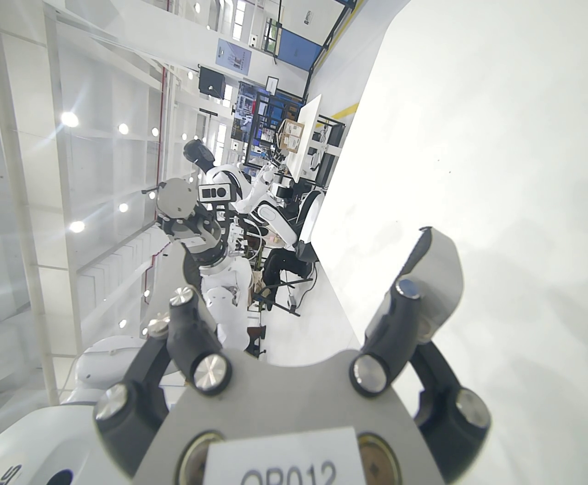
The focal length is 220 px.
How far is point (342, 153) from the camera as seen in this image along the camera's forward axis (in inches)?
22.12

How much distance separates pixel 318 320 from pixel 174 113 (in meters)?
5.983

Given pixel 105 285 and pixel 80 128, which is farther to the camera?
pixel 105 285

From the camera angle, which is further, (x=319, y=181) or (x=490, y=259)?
(x=319, y=181)

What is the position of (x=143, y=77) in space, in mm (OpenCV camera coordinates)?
(-3433, -3461, 4581)

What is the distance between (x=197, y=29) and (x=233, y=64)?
79.0 centimetres

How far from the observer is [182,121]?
5.321m

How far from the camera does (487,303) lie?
0.180 metres

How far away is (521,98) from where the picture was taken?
0.187m

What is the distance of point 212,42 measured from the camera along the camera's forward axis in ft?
13.015

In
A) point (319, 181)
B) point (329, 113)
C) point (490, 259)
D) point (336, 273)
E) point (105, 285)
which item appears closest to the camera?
point (490, 259)

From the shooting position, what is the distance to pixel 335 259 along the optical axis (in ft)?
1.582

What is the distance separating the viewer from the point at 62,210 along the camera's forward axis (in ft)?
9.876

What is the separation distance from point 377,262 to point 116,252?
5651 millimetres

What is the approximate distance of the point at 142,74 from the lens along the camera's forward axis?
4569mm

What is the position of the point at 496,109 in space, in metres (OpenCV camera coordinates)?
(0.200, -0.122, 0.207)

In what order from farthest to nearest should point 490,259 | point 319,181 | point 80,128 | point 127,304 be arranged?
1. point 127,304
2. point 80,128
3. point 319,181
4. point 490,259

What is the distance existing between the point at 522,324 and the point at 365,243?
23.3 centimetres

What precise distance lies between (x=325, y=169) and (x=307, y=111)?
757 mm

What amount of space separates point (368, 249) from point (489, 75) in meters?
0.257

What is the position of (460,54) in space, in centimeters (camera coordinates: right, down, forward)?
(20.9, -22.7, 26.4)

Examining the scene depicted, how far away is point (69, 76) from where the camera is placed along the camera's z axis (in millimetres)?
3237

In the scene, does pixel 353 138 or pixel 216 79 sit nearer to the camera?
pixel 353 138
